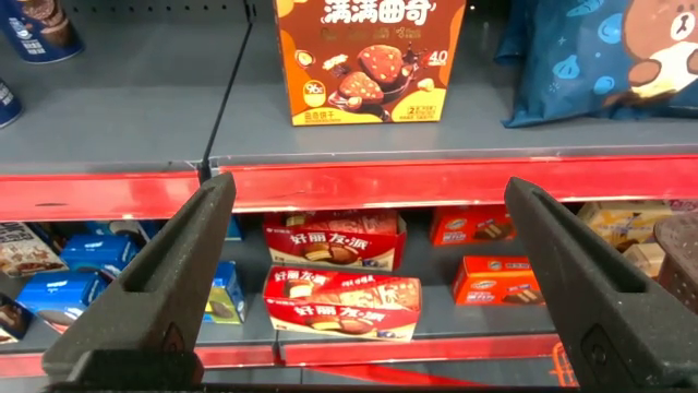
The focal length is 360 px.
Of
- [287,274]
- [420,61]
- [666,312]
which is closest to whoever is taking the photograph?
[666,312]

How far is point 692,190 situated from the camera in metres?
0.319

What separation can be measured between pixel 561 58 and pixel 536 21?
49 mm

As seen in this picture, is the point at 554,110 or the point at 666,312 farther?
the point at 554,110

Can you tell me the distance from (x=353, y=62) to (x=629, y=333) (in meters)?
0.255

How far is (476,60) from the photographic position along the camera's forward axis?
0.404 m

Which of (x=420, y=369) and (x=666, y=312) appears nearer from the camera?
(x=666, y=312)

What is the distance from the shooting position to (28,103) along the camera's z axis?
360 millimetres

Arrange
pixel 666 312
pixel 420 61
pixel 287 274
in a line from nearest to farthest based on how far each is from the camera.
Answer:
pixel 666 312
pixel 420 61
pixel 287 274

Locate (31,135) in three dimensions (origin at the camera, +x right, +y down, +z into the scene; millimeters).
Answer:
(-294, -55, 329)

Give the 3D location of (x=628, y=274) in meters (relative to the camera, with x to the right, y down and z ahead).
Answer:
(0.063, 0.018, 0.080)

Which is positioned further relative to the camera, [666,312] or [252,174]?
[252,174]

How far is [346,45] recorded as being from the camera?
0.883 ft

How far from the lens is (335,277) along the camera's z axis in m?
0.570

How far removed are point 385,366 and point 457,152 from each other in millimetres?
492

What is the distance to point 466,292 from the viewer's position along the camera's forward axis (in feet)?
2.055

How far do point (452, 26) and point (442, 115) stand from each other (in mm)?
92

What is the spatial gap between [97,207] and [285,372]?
0.468m

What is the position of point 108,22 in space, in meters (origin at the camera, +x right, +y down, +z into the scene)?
(-0.320, -0.231, 0.473)

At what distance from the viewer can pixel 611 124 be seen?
0.322m

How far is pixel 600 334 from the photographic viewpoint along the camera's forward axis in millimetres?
76

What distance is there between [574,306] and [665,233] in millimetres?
338

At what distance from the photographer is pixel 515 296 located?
2.078ft
